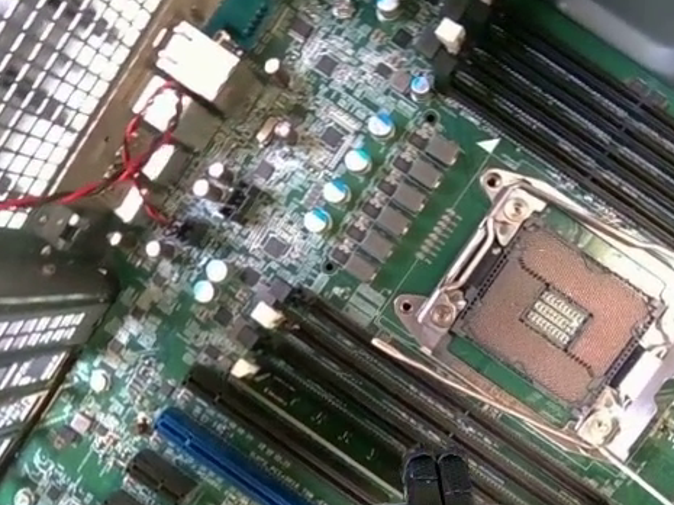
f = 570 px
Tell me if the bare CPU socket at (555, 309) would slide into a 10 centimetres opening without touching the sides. Yes.
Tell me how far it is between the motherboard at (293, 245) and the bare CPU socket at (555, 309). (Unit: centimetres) Approximately 10.0 centimetres.
